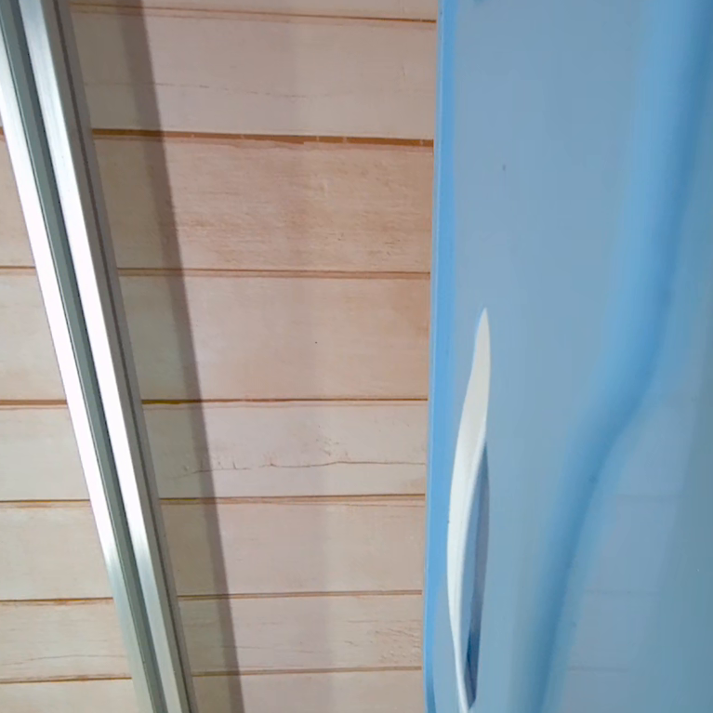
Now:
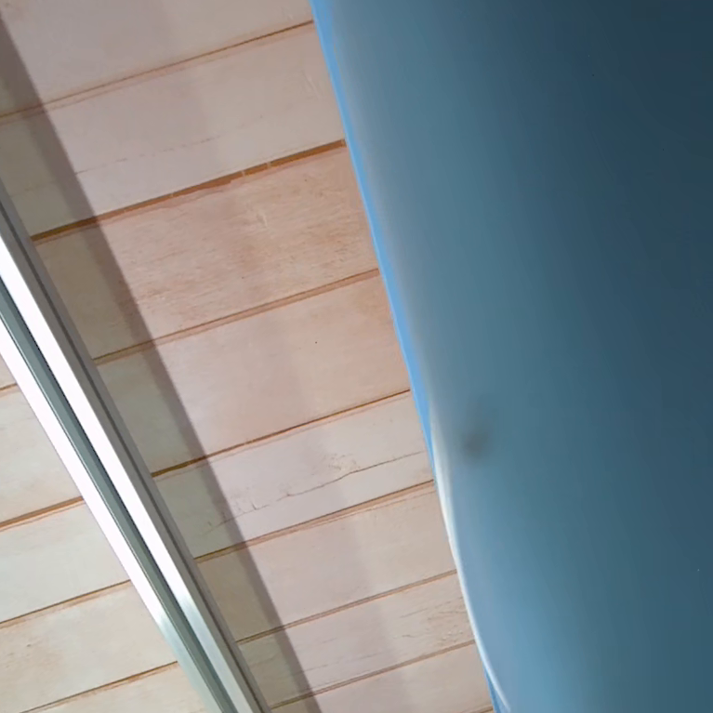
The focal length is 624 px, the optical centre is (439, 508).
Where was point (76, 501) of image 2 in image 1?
[58, 403]
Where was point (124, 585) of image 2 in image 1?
[80, 503]
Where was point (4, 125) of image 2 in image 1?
[98, 13]
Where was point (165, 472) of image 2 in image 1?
[154, 403]
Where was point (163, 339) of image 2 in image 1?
[192, 272]
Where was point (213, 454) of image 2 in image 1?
[208, 400]
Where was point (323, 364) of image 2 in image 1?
[343, 347]
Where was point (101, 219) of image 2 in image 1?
[166, 136]
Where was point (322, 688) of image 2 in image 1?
[249, 670]
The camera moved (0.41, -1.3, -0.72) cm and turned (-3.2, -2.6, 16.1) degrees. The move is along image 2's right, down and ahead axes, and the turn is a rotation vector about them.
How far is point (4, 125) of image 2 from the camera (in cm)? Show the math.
In image 1: (98, 13)
Lens distortion: small, but non-square pixels can throw off triangulation
Depth by eye ≈ 31.6 cm
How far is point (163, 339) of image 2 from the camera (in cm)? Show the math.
In image 1: (192, 272)
Lens distortion: small, but non-square pixels can throw off triangulation
Depth by eye ≈ 37.6 cm
